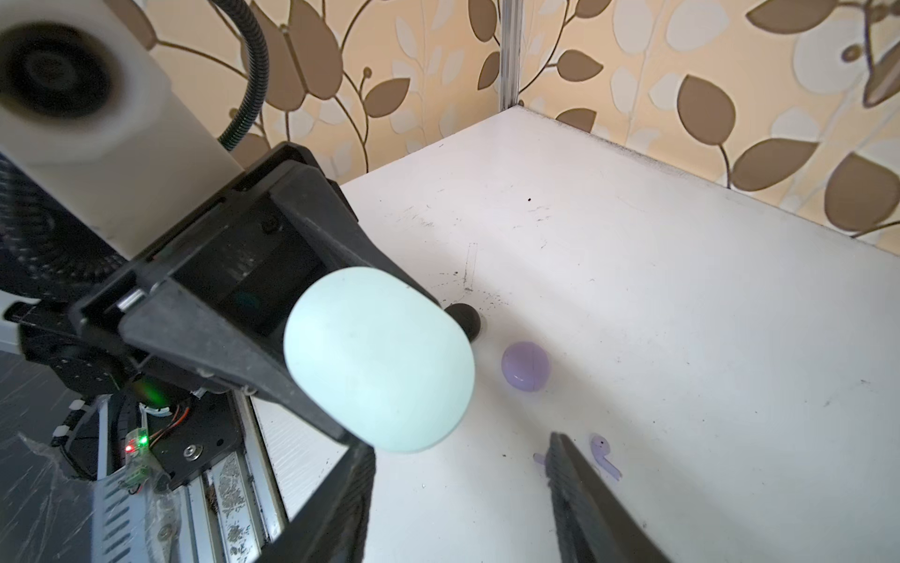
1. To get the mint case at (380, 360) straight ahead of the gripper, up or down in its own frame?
Up
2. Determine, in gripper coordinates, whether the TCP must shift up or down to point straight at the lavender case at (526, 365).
Down
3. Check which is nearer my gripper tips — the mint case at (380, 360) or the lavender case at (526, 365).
The mint case
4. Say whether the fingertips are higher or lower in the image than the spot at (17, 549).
Higher
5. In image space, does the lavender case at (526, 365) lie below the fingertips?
No
